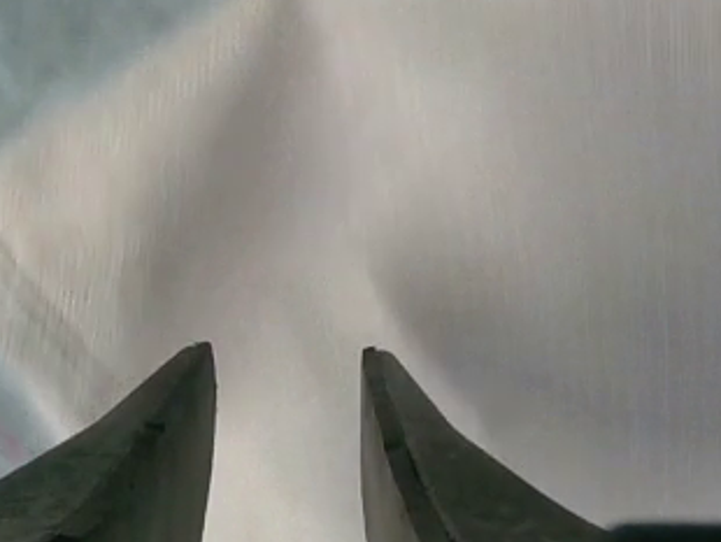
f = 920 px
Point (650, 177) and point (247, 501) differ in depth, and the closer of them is point (650, 177).
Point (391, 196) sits 178 mm from the camera.
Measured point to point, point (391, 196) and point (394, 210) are 3 mm apart.
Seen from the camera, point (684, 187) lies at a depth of 169 mm.
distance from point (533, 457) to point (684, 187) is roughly 72 mm
